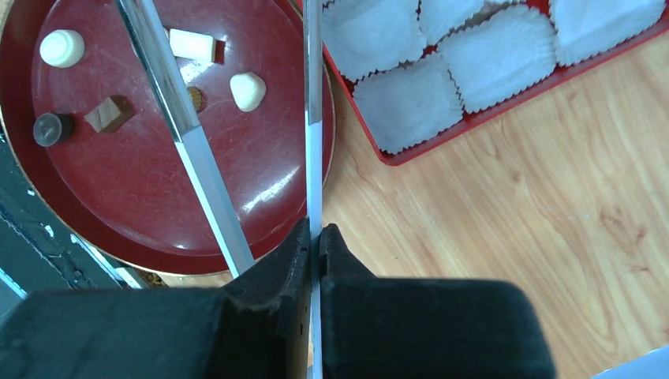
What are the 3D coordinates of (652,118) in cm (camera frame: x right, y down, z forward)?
(28.6, -6.2, 29.9)

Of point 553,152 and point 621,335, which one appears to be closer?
point 553,152

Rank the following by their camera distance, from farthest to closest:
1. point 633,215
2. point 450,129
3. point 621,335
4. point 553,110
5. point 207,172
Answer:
point 621,335 > point 633,215 > point 553,110 > point 450,129 > point 207,172

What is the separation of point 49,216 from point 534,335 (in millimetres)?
459

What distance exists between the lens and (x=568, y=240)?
1.103 ft

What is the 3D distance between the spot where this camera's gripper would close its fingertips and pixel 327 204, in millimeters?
189

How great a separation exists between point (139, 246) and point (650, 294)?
535 millimetres

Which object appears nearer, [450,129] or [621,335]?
[450,129]

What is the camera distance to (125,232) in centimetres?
35.4

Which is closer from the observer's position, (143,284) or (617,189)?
(617,189)

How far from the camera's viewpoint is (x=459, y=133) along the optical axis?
10.05 inches

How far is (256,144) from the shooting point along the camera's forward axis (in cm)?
32.1

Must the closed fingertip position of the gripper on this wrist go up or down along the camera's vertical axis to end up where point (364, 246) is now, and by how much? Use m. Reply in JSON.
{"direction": "down", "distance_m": 0.043}

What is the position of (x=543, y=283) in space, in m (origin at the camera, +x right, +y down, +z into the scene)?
(0.222, 0.101, 0.351)

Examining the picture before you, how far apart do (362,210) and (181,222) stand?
0.613 feet

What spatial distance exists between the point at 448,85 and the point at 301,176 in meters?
0.154

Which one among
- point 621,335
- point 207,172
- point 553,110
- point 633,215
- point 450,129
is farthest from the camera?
point 621,335

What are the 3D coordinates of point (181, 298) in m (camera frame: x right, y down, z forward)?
(-0.015, 0.011, 0.033)

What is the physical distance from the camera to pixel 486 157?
0.317 m

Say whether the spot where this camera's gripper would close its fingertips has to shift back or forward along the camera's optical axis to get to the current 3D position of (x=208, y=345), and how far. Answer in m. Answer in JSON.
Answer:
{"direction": "back", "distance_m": 0.116}

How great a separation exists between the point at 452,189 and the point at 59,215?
38.4cm

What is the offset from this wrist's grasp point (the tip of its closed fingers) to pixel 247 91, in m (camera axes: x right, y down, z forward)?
(-0.066, -0.101, 0.141)

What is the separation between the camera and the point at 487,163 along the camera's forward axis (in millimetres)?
319

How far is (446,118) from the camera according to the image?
0.296 metres

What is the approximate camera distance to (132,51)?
302 millimetres

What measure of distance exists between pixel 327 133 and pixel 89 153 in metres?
0.238

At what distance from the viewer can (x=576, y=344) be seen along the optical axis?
37.1cm
